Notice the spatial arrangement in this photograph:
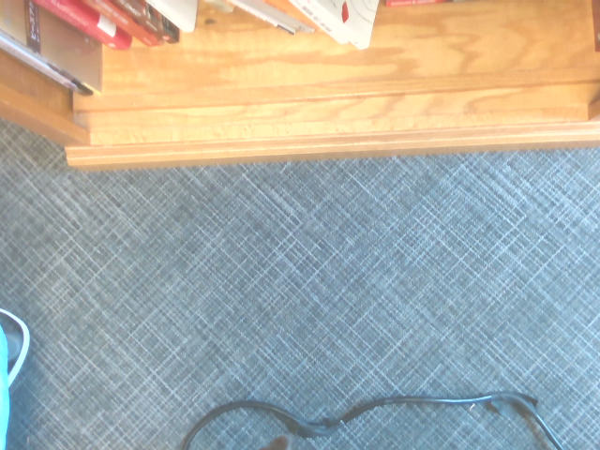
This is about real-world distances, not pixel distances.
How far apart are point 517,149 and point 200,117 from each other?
475 mm

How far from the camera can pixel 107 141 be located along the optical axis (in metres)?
0.86

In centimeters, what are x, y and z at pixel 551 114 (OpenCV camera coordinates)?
(35.6, -15.7, 80.9)

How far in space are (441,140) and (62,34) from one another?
0.54m

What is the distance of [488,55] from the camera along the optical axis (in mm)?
803

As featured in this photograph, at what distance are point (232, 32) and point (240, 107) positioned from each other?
113 mm

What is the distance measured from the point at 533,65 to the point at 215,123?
1.519 feet

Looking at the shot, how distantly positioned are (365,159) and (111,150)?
382 mm

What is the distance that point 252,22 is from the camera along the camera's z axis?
85.4 centimetres

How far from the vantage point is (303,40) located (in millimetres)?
846

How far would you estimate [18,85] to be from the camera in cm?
72.6

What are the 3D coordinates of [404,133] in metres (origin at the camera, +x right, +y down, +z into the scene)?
(0.152, -0.134, 0.825)

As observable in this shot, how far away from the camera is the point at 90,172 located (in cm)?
86.8

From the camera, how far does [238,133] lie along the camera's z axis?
85.2 centimetres

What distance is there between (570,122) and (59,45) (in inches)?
27.67

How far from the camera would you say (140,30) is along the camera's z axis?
81.2 cm

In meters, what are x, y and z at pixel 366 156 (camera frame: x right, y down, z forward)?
(0.101, -0.106, 0.860)

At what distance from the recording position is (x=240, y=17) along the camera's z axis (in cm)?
85.5
